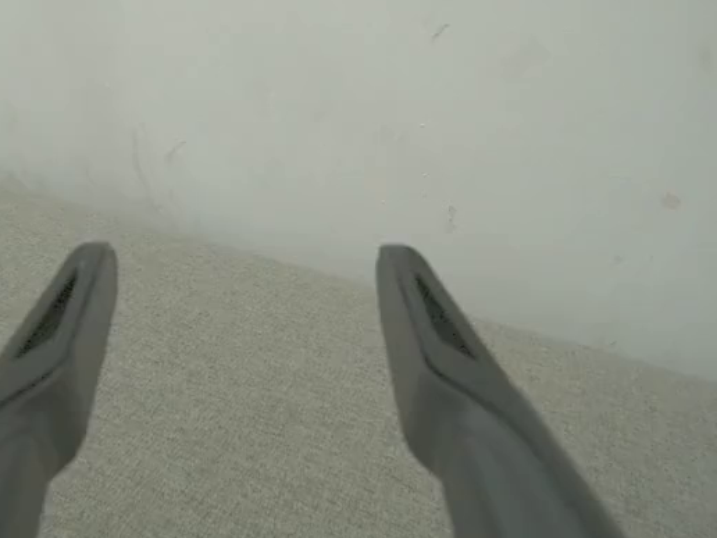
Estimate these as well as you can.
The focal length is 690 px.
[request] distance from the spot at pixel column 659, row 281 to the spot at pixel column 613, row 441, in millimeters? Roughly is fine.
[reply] Approx. 163 mm
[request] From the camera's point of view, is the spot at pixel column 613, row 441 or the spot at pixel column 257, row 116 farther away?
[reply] The spot at pixel column 257, row 116
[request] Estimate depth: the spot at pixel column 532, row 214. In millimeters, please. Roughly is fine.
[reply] Approx. 441 mm
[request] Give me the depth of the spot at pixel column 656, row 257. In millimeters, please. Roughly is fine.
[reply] Approx. 432 mm
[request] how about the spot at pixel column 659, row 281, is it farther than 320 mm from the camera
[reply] Yes
